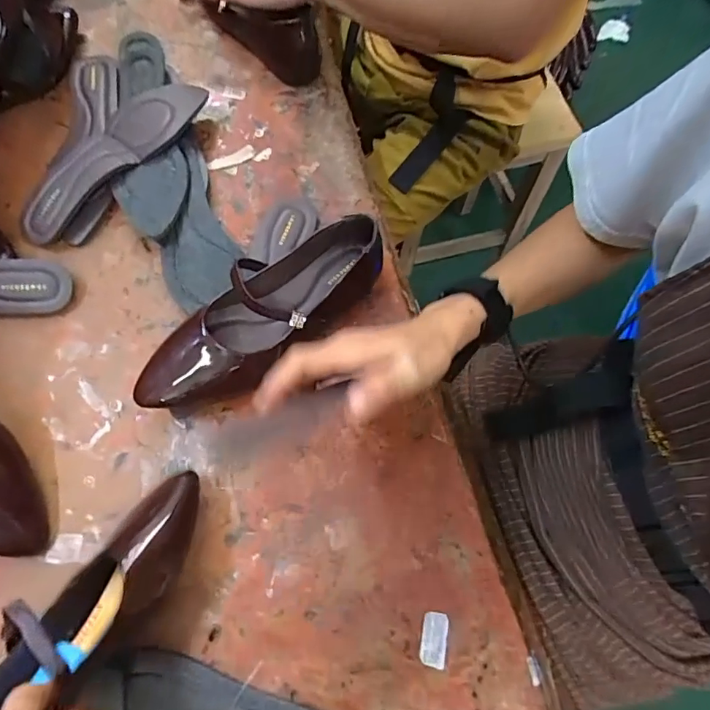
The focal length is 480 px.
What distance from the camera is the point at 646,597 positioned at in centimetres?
41.2

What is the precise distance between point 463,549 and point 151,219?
1.419ft

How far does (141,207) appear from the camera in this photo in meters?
0.490

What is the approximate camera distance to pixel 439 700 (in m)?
0.384

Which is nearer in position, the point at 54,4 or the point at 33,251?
the point at 33,251

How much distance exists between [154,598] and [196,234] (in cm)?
33.7

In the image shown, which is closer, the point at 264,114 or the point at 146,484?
the point at 146,484

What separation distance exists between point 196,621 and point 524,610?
0.281m

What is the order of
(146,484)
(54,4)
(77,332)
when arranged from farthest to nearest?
(54,4)
(77,332)
(146,484)

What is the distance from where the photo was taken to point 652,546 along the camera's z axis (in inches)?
15.62

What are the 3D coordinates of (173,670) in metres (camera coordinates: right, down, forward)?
(-0.142, 0.248, 0.378)

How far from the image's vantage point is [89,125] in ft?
1.805

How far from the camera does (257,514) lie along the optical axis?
1.394ft

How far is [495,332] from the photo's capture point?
0.387 metres

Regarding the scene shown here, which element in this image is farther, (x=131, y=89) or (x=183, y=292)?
(x=131, y=89)

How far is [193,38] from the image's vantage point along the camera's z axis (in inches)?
24.13

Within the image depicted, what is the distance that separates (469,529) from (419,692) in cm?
13.2

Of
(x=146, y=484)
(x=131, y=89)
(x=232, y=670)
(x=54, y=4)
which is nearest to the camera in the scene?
(x=232, y=670)

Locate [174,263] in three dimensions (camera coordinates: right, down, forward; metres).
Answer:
(-0.182, -0.092, 0.485)

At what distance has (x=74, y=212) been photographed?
51.1 centimetres

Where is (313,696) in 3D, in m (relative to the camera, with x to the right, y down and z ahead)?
(-0.033, 0.269, 0.380)

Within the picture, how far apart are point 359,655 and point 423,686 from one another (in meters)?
0.056

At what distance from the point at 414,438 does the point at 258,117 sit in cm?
42.1
